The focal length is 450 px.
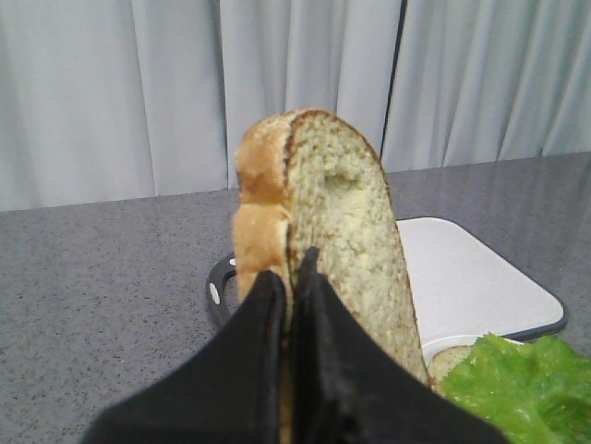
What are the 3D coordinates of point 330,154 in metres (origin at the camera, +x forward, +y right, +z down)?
(0.157, 0.012, -0.016)

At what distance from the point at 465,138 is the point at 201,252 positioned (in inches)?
22.26

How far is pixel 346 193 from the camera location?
166 millimetres

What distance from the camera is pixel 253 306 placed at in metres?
0.099

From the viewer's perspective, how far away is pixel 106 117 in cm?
65.0

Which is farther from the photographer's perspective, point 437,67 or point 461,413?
point 437,67

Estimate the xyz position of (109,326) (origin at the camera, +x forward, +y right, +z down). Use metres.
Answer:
(0.444, -0.182, 0.122)

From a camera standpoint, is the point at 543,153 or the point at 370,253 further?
the point at 543,153

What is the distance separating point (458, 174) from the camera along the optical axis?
84.9cm

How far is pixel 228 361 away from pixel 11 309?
1.589 feet

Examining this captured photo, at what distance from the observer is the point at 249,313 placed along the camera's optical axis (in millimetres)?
96

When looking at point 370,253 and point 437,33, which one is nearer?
point 370,253

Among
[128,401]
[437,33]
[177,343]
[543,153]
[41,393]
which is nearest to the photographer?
[128,401]

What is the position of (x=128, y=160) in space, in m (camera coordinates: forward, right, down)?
(0.684, -0.252, -0.062)

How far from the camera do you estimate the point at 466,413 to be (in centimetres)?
6.3

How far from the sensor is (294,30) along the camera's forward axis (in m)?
0.670

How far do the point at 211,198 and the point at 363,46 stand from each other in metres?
0.341

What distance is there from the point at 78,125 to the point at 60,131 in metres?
0.025

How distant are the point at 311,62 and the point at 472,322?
452mm

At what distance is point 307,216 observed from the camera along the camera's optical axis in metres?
0.138

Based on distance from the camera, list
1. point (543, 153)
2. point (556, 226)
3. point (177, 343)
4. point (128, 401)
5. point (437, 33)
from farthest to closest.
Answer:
point (543, 153) → point (437, 33) → point (556, 226) → point (177, 343) → point (128, 401)

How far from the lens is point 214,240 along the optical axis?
60.0cm
